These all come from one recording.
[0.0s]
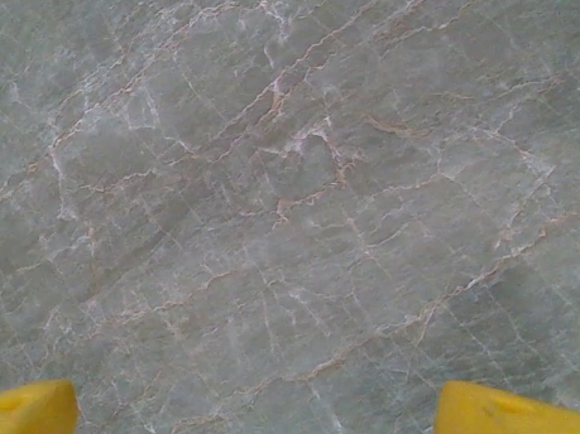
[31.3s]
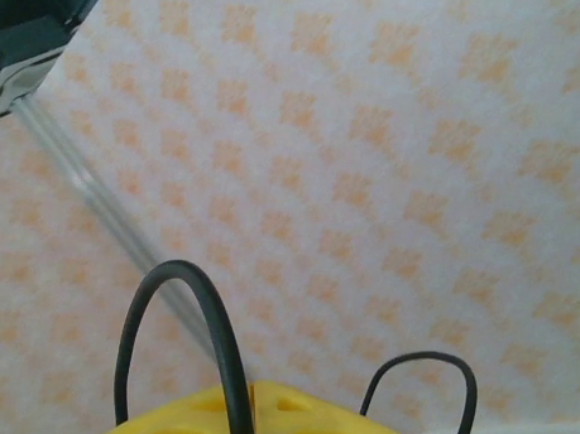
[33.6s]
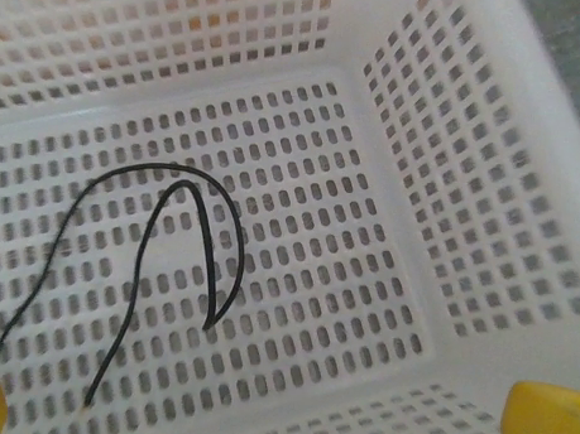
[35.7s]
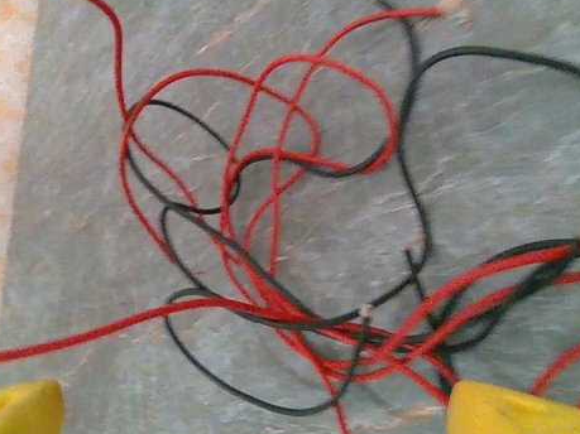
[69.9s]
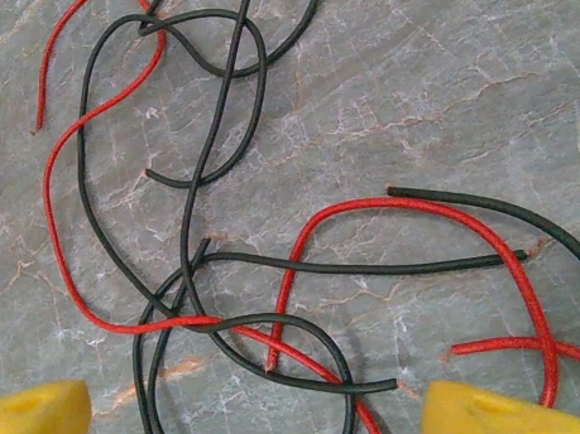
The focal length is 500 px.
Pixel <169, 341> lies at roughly 206 mm from the camera.
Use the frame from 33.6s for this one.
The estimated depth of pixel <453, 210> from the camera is 250 mm.
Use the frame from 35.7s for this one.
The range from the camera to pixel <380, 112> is 238 mm.
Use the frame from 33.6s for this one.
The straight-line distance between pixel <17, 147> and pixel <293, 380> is 201 mm.
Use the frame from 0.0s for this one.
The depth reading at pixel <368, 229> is 206 mm.
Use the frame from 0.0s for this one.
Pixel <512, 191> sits 190 mm from the camera.
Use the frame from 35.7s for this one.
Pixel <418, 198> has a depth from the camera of 218 mm.
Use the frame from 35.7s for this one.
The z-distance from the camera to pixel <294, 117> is 276 mm.
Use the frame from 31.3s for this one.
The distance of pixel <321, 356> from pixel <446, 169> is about 415 mm.
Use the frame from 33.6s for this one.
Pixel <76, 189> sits 268 mm from the camera.
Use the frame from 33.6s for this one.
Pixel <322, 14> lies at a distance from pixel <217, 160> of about 103 mm.
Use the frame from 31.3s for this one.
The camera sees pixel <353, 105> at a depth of 584 mm.
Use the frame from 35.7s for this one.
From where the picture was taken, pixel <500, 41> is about 204 mm away.
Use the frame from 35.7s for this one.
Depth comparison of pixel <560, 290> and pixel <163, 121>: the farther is pixel <163, 121>.
